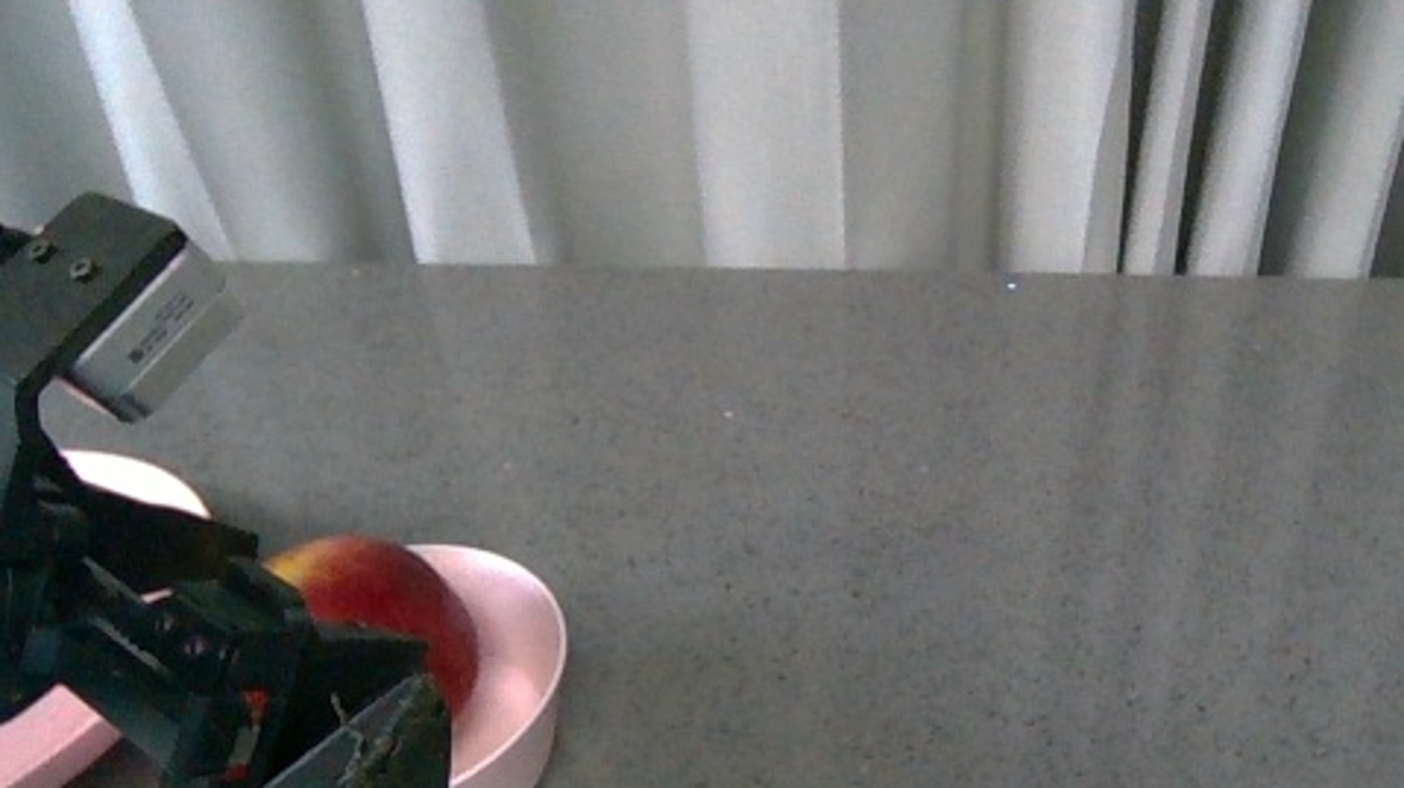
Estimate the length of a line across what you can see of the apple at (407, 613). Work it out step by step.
Actual span ≈ 6.8 cm
Opposite edges: (302, 542), (476, 661)
Apparent span = sqrt((476 - 302)^2 + (661 - 542)^2) = 211 px
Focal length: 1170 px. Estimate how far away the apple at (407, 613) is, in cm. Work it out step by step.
Distance = focal length * actual span / apparent span = 1170 * 6.8 / 211 = 37.7 cm
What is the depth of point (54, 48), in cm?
70.6
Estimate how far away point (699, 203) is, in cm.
73.3
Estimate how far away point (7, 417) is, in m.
0.24
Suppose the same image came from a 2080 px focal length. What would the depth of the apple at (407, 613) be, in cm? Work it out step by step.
Distance = focal length * actual span / apparent span = 2080 * 6.8 / 211 = 67.0 cm
